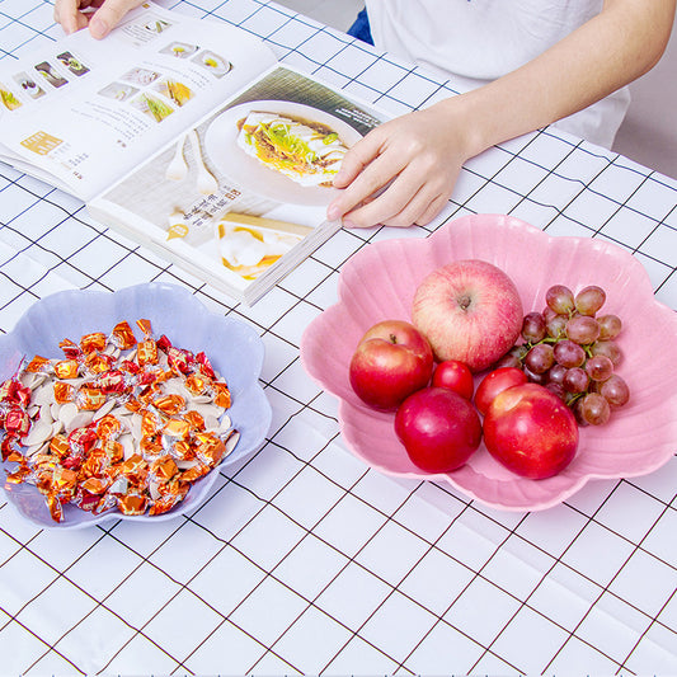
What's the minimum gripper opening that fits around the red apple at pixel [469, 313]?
8.0 centimeters
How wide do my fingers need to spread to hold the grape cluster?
9.2 centimeters
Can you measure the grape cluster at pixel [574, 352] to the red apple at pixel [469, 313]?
8.0 centimeters
